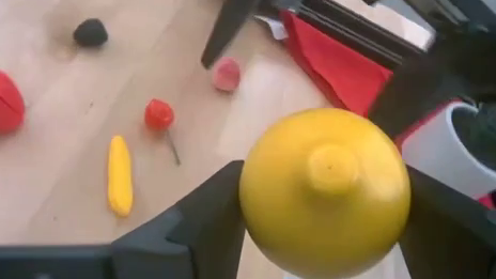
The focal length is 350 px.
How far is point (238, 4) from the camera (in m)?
0.143
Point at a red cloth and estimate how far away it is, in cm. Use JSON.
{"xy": [350, 77], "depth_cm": 44.4}
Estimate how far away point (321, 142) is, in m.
0.082
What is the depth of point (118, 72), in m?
0.312
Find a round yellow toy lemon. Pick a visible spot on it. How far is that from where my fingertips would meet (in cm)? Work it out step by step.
Where the fingertips would meet: at (315, 187), depth ~ 10.9 cm
Round yellow toy lemon: at (326, 186), depth ~ 7.6 cm
Forward = object depth - fingertip depth = 7.6 - 10.9 = -3.3 cm
Right of the fingertips ~ -0.1 cm
Down from the fingertips ~ -0.6 cm
Distance = sqrt(forward**2 + right**2 + down**2) = sqrt((-3.3)**2 + (-0.1)**2 + (-0.6)**2) = 3.4 cm
